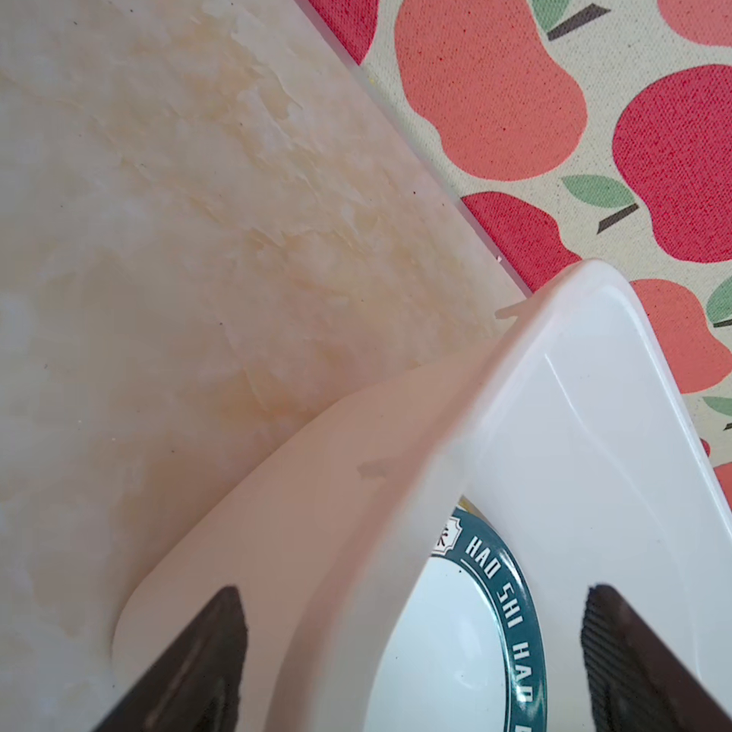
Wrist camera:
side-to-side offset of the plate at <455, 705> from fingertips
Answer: 2.1 cm right
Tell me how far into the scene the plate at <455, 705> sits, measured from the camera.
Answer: Approximately 28.1 cm
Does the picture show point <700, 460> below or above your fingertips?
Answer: Above
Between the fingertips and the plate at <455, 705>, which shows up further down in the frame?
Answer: The plate at <455, 705>
